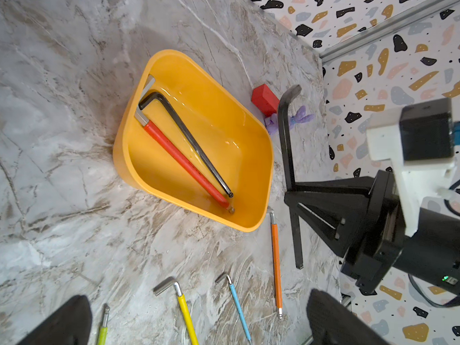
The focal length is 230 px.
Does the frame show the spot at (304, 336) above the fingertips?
No.
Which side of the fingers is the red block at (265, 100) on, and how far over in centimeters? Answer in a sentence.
The side offset from the fingertips to the red block at (265, 100) works out to 12.7 cm right.
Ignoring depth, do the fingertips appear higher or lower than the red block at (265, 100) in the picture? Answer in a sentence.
In the picture, the fingertips appear lower than the red block at (265, 100).
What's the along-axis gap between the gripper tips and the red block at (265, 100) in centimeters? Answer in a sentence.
Projected onto the approach axis, the distance from the fingertips to the red block at (265, 100) comes to 39.3 cm.
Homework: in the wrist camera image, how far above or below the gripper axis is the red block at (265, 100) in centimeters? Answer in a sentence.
Aligning the fingers with the red block at (265, 100), as seen in the wrist camera, takes a vertical move of 1.0 cm up.
